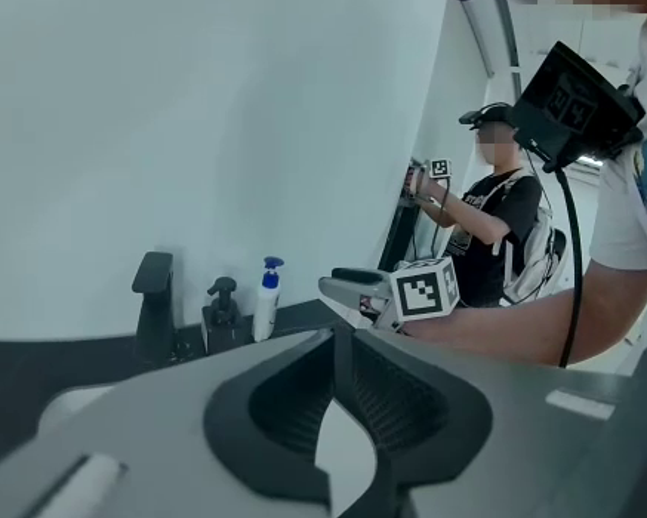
Estimate the distance between the camera and the bottle at [267, 301]. Measure in centimeters. Answer in JSON.
Answer: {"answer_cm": 42}
Which is further into the scene, the point at [265, 48] or the point at [413, 369]? Answer in JSON.
Answer: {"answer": "point at [265, 48]"}
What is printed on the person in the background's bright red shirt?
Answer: The shirt of the person in the background is black, not red, and it has a light print on the front.
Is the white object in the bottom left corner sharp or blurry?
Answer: Somewhat blurry
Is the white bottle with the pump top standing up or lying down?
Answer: It is standing upright.
